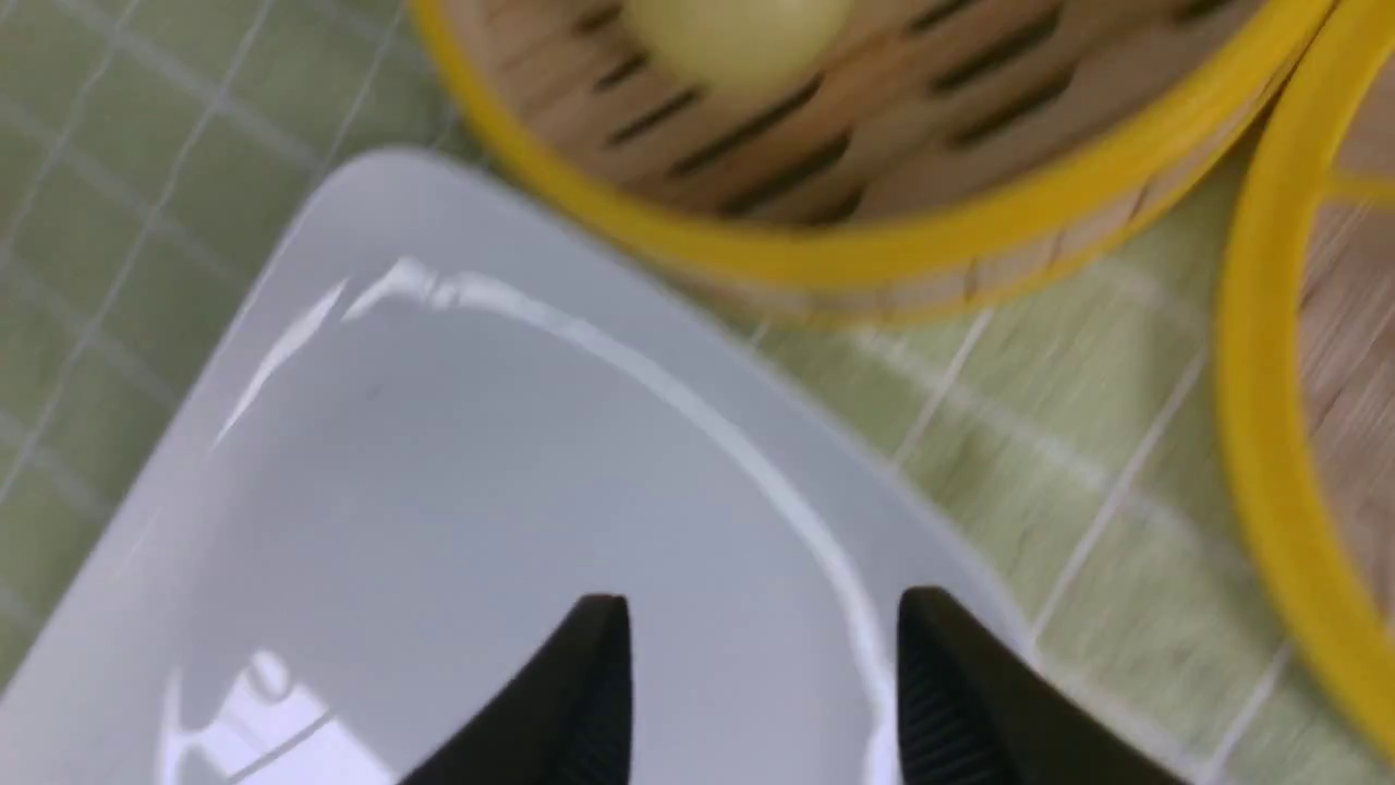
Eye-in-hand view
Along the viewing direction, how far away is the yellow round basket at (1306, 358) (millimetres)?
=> 216
